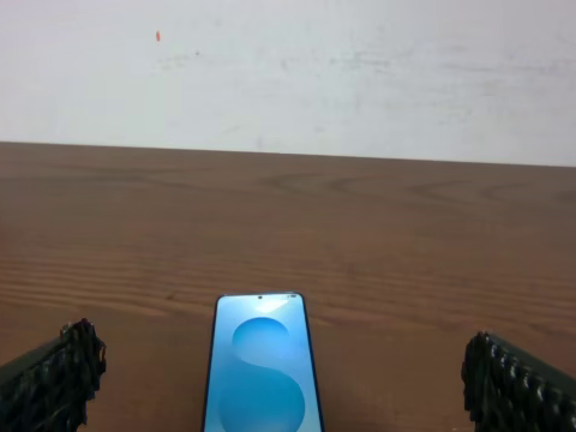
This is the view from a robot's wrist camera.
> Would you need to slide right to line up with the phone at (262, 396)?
No
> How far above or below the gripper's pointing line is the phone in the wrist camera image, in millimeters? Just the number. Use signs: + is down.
146
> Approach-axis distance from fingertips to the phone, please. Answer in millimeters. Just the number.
106
